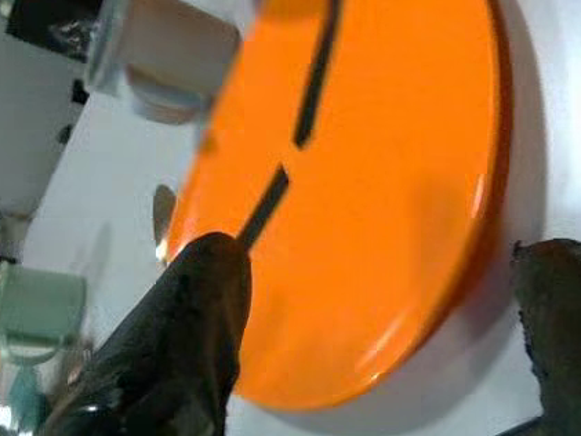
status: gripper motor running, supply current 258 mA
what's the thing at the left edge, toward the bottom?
a pale green mug
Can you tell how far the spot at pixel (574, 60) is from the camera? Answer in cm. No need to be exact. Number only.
15
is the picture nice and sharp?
no, it's fairly soft and blurry, especially in the background.
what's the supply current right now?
the supply current is 258 mA.
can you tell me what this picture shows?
a gripper with dark fingers is over an orange plate with black strips on it, on a white surface with a couple of mugs and a spoon nearby.
